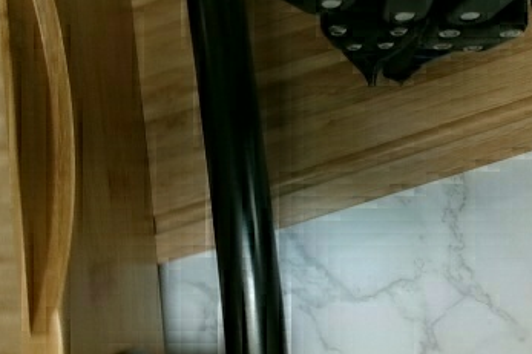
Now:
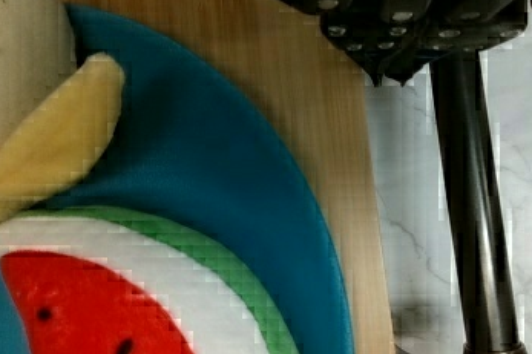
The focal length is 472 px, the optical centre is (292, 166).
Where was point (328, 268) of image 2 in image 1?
out of view
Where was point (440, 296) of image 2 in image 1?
out of view
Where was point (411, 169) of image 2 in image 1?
out of view
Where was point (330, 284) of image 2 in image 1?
out of view
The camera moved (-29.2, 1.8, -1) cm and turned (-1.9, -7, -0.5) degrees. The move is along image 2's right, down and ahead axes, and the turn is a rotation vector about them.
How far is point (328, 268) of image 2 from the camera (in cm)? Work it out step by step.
In image 1: out of view, so can't triangulate
Estimated depth ~ 14.8 cm
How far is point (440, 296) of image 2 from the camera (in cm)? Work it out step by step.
In image 1: out of view, so can't triangulate
Estimated depth ~ 28.1 cm
